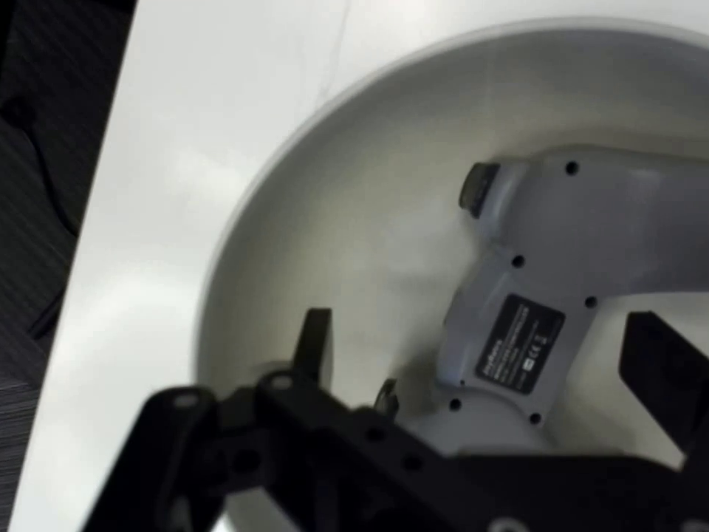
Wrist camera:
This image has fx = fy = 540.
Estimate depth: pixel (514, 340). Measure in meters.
The camera is 0.172 m from pixel (514, 340).
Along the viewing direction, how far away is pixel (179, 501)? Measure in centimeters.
Close to 8.5 cm.
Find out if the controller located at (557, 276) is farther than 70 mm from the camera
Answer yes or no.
yes
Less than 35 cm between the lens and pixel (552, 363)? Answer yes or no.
yes
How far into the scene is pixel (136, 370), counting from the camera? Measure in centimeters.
23.3 cm or so.
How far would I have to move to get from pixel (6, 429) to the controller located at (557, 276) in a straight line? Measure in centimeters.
Approximately 130.1 cm.
